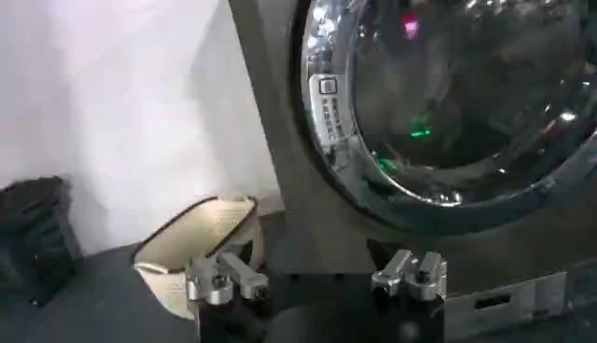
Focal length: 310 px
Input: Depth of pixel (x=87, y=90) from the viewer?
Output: Roughly 91.1 centimeters from the viewpoint.
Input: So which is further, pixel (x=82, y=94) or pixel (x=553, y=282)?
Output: Probably pixel (x=82, y=94).
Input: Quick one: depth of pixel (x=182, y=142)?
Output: Maybe 99.6 centimeters.
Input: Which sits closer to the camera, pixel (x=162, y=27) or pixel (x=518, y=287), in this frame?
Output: Pixel (x=518, y=287) is the nearer one.
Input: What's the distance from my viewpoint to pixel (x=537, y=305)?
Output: It's about 63.7 centimeters away.
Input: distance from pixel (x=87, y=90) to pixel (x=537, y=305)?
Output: About 127.1 centimeters.
